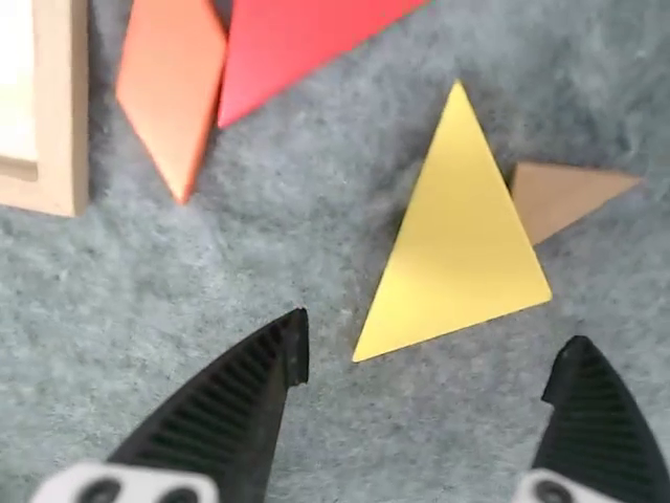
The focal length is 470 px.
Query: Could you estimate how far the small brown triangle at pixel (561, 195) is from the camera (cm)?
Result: Approximately 14.0 cm
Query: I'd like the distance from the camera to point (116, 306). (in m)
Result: Approximately 0.166 m
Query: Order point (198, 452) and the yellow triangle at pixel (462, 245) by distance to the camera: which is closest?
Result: Point (198, 452)
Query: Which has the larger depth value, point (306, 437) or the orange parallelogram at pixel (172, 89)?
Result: Point (306, 437)
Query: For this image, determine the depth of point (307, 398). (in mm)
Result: Approximately 180 mm
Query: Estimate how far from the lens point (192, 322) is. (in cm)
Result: Approximately 16.8 cm
